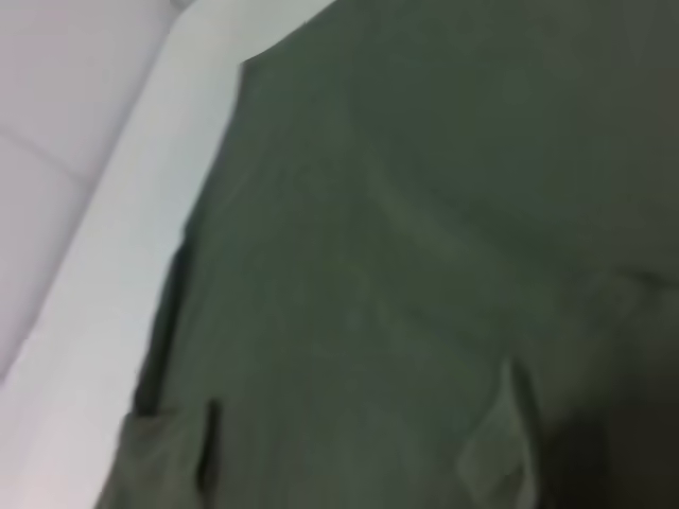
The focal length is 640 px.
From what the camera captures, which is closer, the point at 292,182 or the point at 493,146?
the point at 493,146

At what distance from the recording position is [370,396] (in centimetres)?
31.5

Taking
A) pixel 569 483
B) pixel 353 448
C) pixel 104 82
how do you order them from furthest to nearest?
pixel 104 82
pixel 353 448
pixel 569 483

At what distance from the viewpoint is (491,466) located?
0.248m

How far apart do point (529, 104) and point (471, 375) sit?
15.2 cm

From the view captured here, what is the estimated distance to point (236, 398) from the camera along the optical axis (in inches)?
15.66

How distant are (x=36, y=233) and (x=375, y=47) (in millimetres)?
600

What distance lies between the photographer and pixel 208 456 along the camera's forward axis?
0.386 metres

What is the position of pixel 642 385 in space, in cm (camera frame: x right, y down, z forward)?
(10.3, 4.4, 22.4)

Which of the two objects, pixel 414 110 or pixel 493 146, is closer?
pixel 493 146

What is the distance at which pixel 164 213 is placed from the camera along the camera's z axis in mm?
661

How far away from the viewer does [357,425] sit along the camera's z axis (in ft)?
1.025

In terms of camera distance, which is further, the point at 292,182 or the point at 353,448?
the point at 292,182

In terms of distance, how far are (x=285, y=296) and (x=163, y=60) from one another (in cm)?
72.4

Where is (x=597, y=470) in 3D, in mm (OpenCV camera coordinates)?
(86, 72, 220)

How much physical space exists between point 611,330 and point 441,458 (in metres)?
0.086

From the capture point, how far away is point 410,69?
0.448 meters

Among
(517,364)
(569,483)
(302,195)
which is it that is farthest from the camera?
(302,195)

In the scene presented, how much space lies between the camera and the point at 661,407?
0.216 metres

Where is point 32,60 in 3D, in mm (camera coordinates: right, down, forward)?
(-446, -282, 927)

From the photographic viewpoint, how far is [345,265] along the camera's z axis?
1.263 feet

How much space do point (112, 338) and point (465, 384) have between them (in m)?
0.410

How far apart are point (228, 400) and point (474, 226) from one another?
0.191 metres
